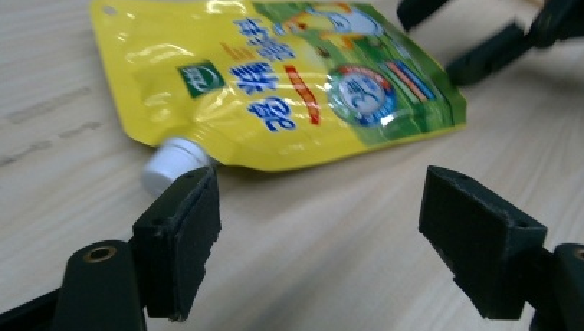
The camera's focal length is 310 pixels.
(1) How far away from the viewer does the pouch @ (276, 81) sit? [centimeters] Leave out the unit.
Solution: 17.0
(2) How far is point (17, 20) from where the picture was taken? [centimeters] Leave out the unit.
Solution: 19.8
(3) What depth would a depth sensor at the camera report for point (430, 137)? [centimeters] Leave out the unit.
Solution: 19.8
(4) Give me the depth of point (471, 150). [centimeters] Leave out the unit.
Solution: 19.8
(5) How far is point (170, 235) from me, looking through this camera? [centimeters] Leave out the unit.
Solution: 6.4
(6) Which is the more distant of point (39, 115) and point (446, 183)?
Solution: point (39, 115)
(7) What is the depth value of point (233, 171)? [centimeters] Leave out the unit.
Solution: 16.1
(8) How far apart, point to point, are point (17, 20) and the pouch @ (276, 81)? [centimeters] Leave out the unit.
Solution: 17.4
